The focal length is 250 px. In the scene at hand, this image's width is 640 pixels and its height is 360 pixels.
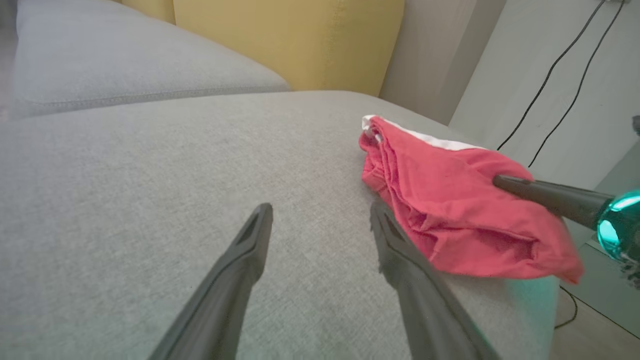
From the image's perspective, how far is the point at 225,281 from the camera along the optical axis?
0.227 ft

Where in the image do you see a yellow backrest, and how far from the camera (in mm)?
(290, 40), 674 mm

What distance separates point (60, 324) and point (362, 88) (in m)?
0.801

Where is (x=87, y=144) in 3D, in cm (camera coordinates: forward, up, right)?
(19.5, 3.9, -19.3)

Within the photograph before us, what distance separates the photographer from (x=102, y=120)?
9.37 inches

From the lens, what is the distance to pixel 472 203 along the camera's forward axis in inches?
6.83

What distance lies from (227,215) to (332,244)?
73 millimetres

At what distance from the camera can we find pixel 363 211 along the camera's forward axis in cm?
19.9

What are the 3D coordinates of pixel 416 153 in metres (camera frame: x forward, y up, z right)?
(0.211, 0.033, 0.083)

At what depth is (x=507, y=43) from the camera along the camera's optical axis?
0.762 meters

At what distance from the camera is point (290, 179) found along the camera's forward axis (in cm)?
20.7

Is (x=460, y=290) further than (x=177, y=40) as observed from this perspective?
No

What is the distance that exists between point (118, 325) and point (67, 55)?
650 millimetres

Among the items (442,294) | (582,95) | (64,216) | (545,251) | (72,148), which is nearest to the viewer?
(442,294)

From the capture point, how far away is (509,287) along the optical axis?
0.614ft

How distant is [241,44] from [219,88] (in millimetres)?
439

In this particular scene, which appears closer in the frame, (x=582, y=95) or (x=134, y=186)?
(x=134, y=186)

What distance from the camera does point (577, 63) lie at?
65.7 cm
